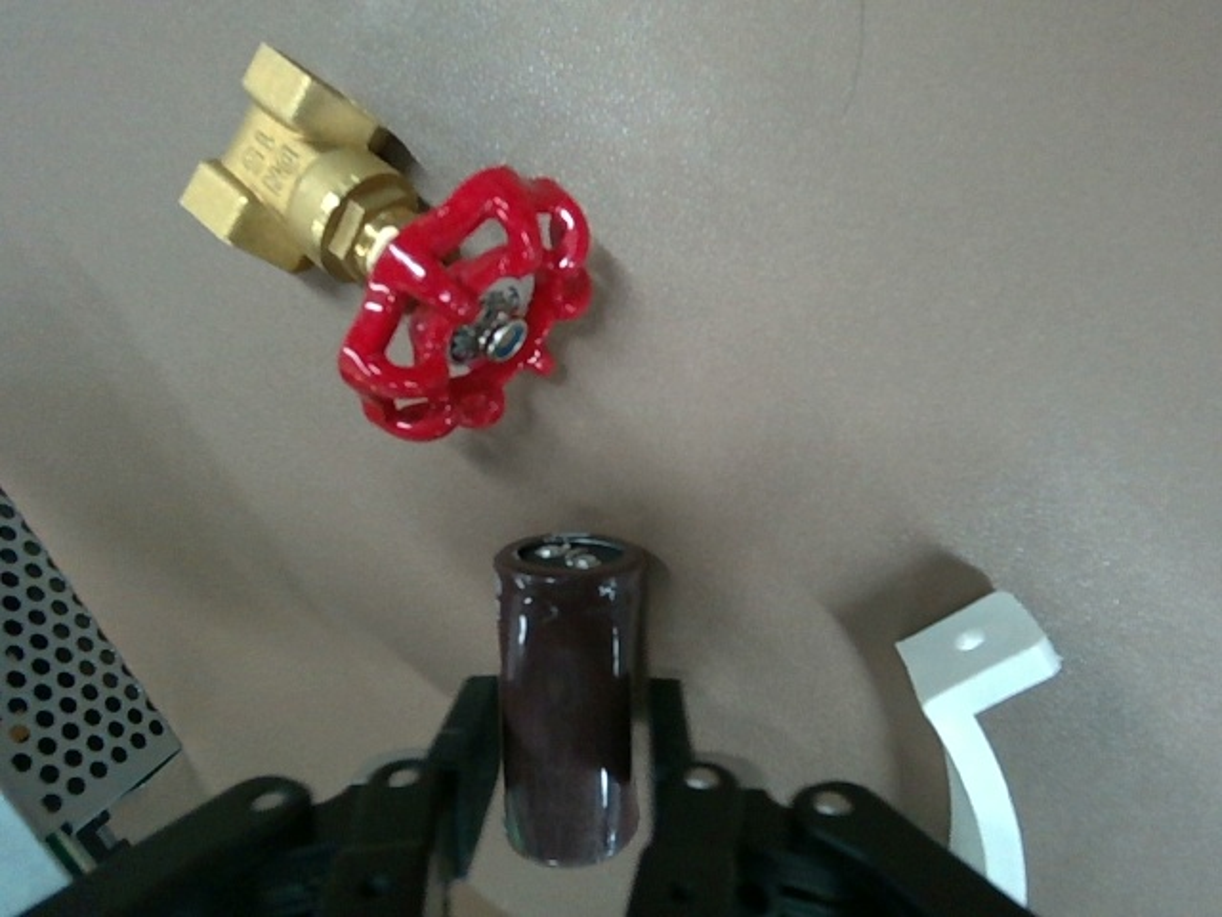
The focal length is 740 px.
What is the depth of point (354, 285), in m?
0.158
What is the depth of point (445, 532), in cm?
16.6
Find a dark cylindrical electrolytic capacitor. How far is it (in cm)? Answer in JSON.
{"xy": [568, 694], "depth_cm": 13.9}
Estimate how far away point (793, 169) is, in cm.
14.3
